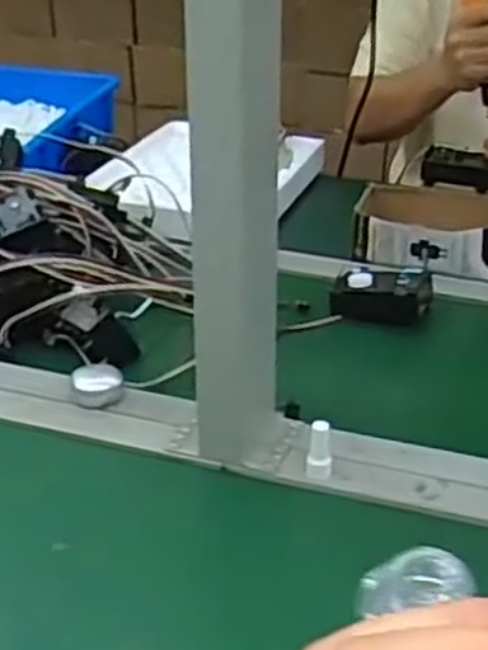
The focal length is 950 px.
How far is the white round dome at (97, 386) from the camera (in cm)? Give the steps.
Endpoints: (70, 386), (124, 386)
Actual size ≈ 4.9 cm
Size in the image = 124 − 70 = 54 px
Depth = focal length × actual size ÷ size in the image = 950 × 4.9 ÷ 54 = 86.2 cm
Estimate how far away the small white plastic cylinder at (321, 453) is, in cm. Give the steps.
Endpoints: (319, 419), (319, 479)
Actual size ≈ 4.9 cm
Size in the image = 479 − 419 = 60 px
Depth = focal length × actual size ÷ size in the image = 950 × 4.9 ÷ 60 = 77.6 cm
